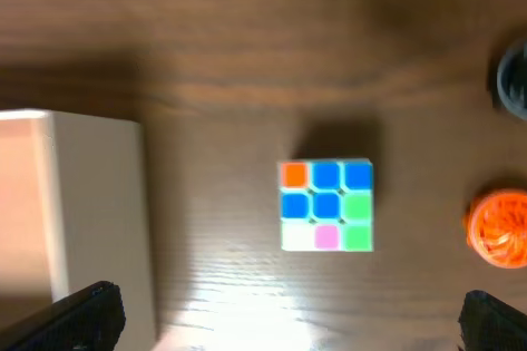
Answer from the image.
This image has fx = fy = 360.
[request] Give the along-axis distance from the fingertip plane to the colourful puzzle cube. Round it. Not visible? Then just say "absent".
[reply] 12cm
